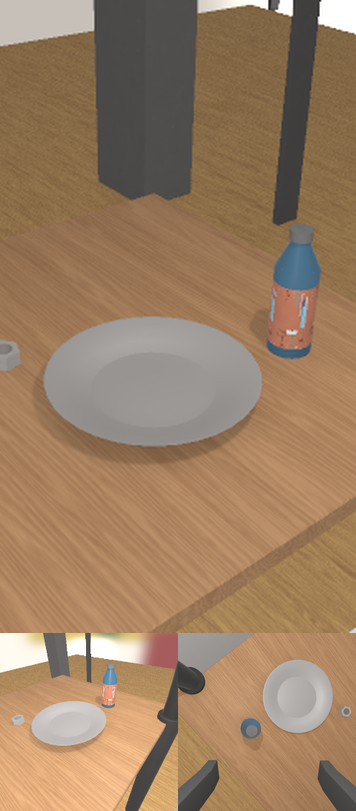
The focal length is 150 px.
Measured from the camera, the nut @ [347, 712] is 61.7 centimetres away.
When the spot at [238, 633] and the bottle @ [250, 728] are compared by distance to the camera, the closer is the bottle @ [250, 728].
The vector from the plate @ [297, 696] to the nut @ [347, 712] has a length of 21.3 centimetres.
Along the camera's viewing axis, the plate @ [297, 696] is 59.1 centimetres out.
